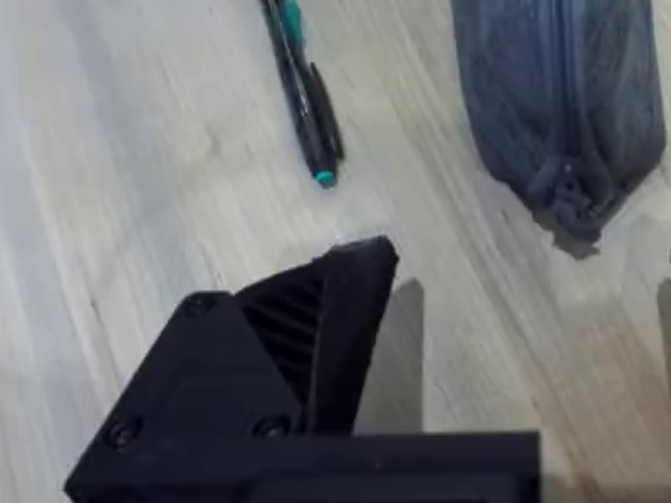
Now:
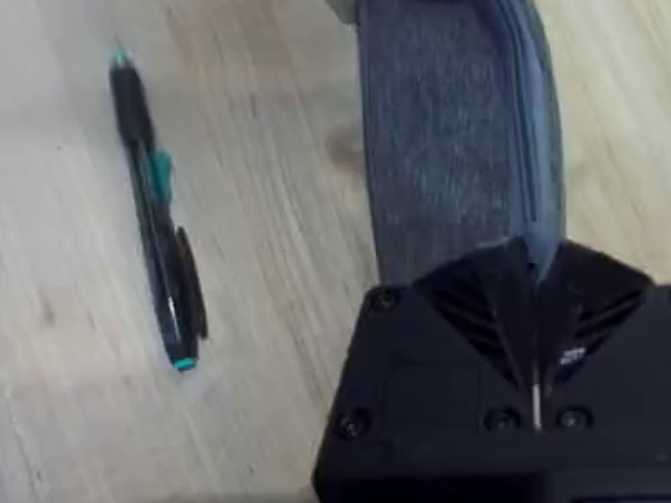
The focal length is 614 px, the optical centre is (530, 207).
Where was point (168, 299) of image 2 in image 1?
[305, 126]
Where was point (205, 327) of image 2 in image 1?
[342, 151]
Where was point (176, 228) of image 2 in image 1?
[309, 65]
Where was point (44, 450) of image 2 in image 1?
[221, 256]
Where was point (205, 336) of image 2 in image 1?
[343, 159]
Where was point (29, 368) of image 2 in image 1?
[204, 189]
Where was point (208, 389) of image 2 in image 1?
[351, 204]
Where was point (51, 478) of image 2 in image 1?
[228, 279]
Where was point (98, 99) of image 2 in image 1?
out of view
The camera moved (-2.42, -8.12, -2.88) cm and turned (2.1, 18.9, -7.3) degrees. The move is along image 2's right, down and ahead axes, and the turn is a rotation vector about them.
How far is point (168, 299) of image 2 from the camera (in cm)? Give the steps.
Match in image 1: (305, 126)
Lens distortion: small
Without the rotation = (305, 126) rotated by (-2.1, -18.9, 7.3) degrees = (50, 87)
Disparity in y = 87 - 299 = -212 px
Pixels from centre = 87 - 207 = -120 px
Depth = (focal length · move down - pixels from centre · move ahead) / disparity = (614 · (-8.12) - (-120) · (-2.88)) / (-212) = (-4985.68 - 345.6) / (-212) = -5331.28 / (-212) = 25.1 cm
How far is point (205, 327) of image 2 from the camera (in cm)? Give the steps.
Match in image 1: (342, 151)
Lens distortion: small
Without the rotation = (342, 151) rotated by (-2.1, -18.9, 7.3) degrees = (97, 124)
Disparity in y = 124 - 327 = -203 px
Pixels from centre = 124 - 207 = -83 px
Depth = (focal length · move down - pixels from centre · move ahead) / disparity = (614 · (-8.12) - (-83) · (-2.88)) / (-203) = (-4985.68 - 239.04) / (-203) = -5224.72 / (-203) = 25.7 cm
